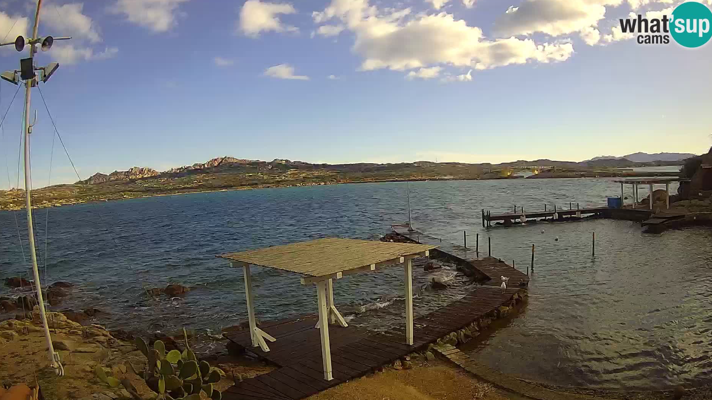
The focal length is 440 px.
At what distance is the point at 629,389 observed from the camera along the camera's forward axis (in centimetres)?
1121

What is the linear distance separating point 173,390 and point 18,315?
21673 millimetres

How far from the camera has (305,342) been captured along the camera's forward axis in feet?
42.9

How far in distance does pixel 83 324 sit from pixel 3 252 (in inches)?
1552

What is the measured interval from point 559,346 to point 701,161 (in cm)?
4994

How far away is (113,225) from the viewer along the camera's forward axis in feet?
259

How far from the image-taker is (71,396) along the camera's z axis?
925cm

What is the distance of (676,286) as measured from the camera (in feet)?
67.5

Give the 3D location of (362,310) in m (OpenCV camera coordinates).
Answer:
(0.30, 4.91, 19.50)

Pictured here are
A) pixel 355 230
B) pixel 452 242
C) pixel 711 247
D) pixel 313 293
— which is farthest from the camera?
pixel 355 230

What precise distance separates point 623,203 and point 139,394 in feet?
241

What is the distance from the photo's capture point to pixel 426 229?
5041 cm

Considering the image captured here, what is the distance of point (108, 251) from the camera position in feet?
150

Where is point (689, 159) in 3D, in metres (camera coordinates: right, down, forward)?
(42.82, -5.14, 56.60)

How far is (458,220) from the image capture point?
2298 inches

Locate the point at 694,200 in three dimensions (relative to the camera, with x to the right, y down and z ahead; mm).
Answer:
(33310, 31, 43371)

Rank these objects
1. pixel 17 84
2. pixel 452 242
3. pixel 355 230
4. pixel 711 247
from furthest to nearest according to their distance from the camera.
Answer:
pixel 355 230 → pixel 452 242 → pixel 711 247 → pixel 17 84

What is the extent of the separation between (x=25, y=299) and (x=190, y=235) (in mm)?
33054

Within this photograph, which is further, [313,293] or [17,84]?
[313,293]

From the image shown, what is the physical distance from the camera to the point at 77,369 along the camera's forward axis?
11.0 metres

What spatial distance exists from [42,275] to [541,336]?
3369 cm

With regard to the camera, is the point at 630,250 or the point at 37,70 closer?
the point at 37,70
